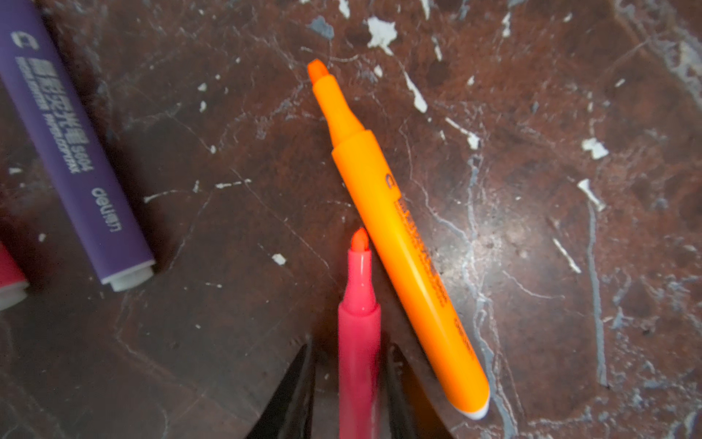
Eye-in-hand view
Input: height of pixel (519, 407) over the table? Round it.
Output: It's 0 cm up.
